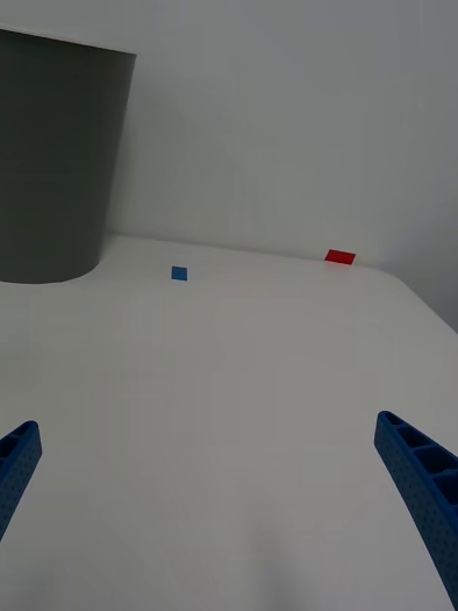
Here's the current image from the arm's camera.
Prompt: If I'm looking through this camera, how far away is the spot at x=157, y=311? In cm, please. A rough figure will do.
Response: 46 centimeters.

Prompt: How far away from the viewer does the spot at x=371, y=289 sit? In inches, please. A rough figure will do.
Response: 25 inches.

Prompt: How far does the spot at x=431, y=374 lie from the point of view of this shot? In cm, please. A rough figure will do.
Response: 46 centimeters.

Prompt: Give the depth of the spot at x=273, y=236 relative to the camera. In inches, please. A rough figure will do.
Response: 26 inches.

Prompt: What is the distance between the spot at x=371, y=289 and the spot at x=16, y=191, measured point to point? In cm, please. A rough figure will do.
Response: 46 centimeters.

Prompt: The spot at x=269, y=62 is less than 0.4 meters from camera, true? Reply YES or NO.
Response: NO.

